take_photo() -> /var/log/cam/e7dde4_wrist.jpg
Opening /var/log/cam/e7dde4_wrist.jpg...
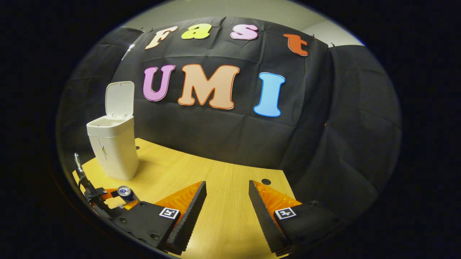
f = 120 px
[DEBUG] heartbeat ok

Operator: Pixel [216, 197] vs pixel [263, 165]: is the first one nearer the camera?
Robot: Yes.
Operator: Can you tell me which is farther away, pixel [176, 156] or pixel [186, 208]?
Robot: Pixel [176, 156].
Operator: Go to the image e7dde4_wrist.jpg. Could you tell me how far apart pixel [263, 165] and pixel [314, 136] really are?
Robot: 428 mm.
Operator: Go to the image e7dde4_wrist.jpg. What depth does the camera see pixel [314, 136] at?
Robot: 661 mm.
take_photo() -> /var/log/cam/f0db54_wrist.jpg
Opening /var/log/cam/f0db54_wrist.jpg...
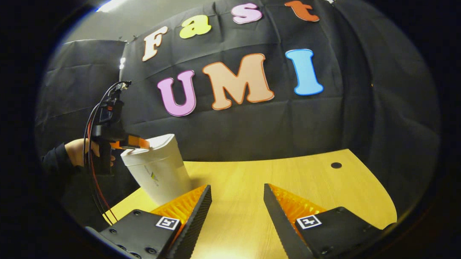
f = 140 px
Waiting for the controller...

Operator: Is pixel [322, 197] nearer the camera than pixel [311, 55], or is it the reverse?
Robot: Pixel [322, 197].
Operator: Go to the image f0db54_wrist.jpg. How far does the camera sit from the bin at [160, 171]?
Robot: 380 mm.
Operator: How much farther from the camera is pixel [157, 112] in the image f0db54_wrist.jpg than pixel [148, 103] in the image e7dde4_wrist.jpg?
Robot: 242 mm.
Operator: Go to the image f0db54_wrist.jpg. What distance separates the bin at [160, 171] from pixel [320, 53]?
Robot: 962 mm.
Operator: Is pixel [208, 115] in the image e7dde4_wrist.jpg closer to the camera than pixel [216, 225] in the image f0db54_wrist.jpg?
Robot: No.
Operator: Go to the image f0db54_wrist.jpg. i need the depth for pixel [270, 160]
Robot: 695 mm.
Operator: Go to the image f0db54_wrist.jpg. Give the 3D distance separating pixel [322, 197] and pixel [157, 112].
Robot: 1093 mm.
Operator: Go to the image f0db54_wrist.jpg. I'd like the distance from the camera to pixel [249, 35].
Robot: 627 mm.
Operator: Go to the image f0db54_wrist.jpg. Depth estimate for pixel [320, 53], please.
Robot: 542 mm.
